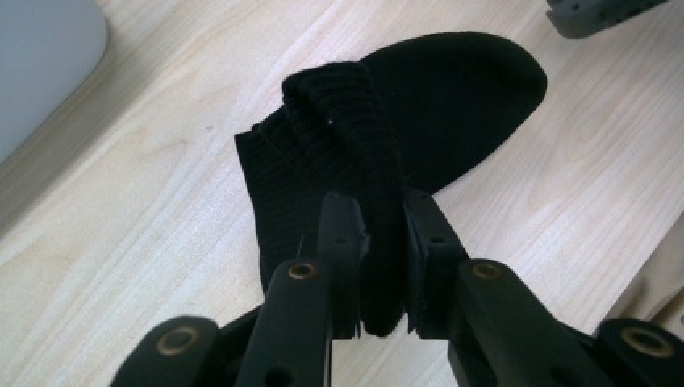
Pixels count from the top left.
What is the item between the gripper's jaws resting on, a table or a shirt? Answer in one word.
Table
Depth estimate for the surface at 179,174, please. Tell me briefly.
Close to 183 mm.
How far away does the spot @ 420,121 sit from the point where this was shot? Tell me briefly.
Estimated at 186 mm.
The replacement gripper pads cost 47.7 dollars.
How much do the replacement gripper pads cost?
The replacement gripper pads cost 47.7 dollars.
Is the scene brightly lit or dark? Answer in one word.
Bright
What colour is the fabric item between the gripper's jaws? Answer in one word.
Black
